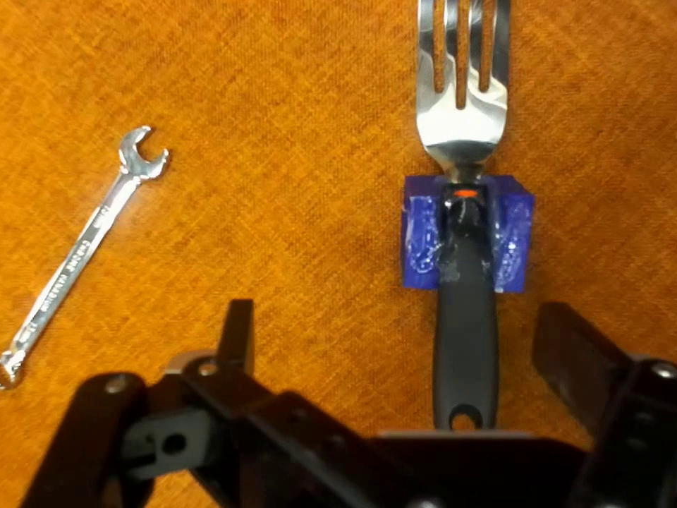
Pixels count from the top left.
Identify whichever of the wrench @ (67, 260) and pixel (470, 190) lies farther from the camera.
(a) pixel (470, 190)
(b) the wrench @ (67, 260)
b
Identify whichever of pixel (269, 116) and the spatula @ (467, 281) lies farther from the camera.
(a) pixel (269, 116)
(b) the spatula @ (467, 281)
a
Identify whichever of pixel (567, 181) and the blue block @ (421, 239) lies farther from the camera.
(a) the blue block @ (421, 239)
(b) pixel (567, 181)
b
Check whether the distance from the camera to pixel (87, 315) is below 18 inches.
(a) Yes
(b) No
a
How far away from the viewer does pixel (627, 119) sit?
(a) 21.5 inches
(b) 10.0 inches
b
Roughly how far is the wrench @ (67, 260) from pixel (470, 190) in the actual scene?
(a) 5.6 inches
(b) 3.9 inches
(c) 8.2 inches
c
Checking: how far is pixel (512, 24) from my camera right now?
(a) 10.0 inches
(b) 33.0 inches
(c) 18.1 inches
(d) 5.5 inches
a
